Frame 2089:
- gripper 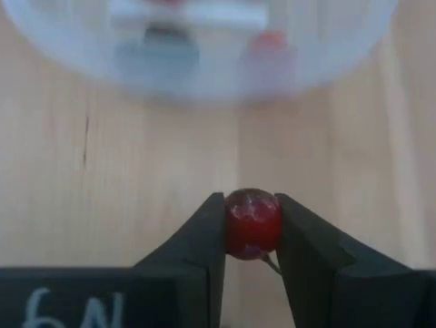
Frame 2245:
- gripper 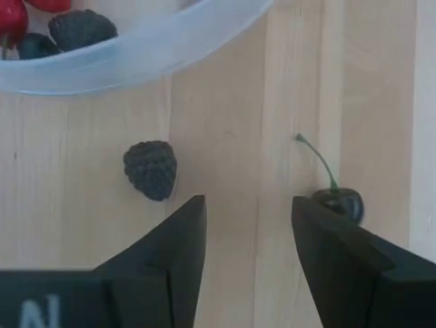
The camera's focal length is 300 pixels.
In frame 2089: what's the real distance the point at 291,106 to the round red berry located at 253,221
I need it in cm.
Estimated: 8.3 centimeters.

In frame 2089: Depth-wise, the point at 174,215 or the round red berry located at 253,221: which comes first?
The round red berry located at 253,221 is the nearer one.

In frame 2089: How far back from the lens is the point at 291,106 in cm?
15.3 centimeters from the camera.

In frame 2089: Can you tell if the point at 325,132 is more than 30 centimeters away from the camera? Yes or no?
no

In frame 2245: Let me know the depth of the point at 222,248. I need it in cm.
It's roughly 14.9 centimeters from the lens.

